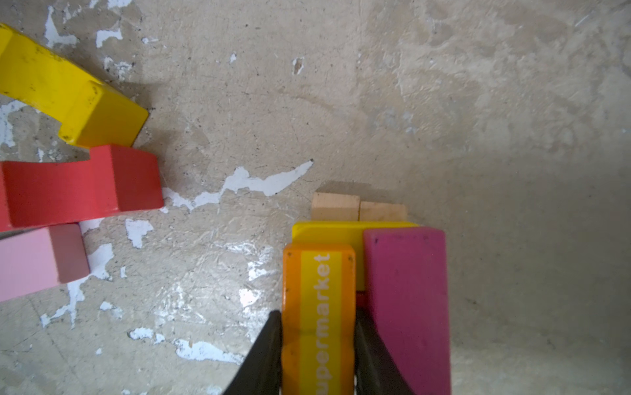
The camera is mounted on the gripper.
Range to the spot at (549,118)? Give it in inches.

5.0 in.

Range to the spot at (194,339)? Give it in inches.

5.1 in.

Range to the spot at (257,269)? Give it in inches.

5.1 in.

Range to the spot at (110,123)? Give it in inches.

4.4 in.

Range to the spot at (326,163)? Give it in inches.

5.1 in.

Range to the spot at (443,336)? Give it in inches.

3.3 in.

